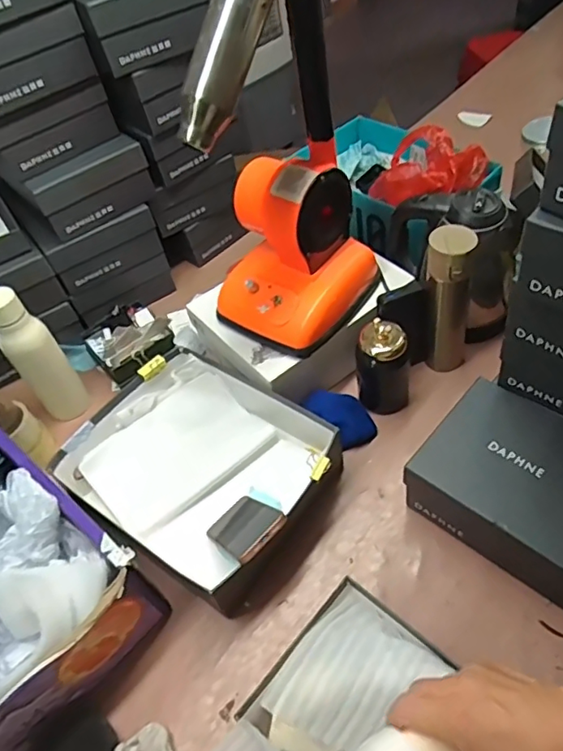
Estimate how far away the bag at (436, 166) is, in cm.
95.5
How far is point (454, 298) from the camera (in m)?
0.79
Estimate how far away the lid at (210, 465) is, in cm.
77.3
